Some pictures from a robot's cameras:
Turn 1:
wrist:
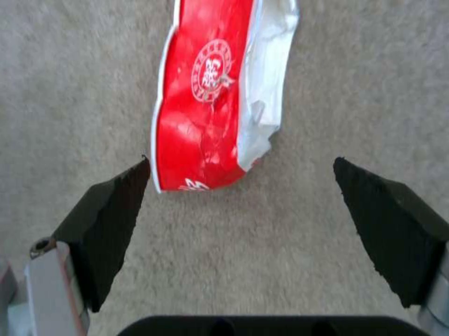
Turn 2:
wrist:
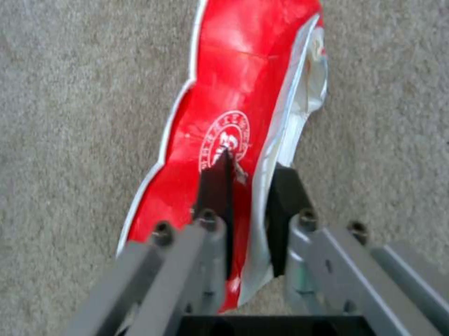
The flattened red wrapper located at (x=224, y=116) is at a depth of 12.7 centimetres.
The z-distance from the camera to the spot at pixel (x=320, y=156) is 13.0 centimetres.
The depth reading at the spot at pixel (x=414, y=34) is 13.1 centimetres.
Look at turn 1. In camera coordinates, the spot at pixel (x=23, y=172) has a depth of 23.3 centimetres.
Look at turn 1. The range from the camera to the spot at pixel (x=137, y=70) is 20.6 centimetres.
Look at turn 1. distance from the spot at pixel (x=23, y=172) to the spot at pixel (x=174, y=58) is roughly 19.4 centimetres
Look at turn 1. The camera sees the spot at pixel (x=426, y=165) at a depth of 15.3 centimetres.
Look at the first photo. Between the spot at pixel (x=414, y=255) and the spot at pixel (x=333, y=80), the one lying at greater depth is the spot at pixel (x=333, y=80).
